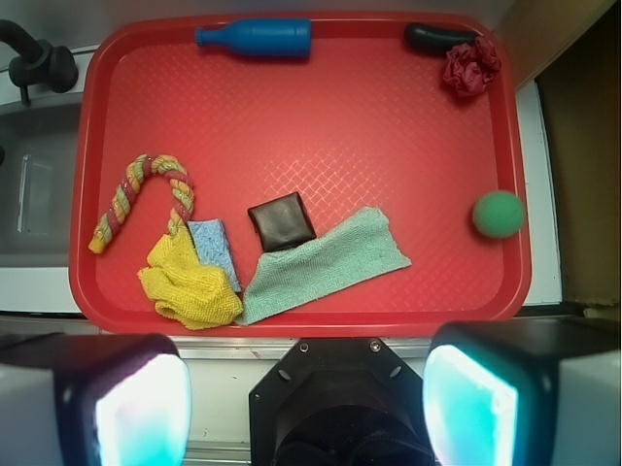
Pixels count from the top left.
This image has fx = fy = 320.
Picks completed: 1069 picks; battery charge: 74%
For the log: distance between the yellow cloth @ (190, 283) and the blue bottle @ (255, 37)? Answer: 0.239m.
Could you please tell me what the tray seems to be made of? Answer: Hard plastic
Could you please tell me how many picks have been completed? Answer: 1069 picks have been completed.
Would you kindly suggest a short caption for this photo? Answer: Assorted objects on a tray
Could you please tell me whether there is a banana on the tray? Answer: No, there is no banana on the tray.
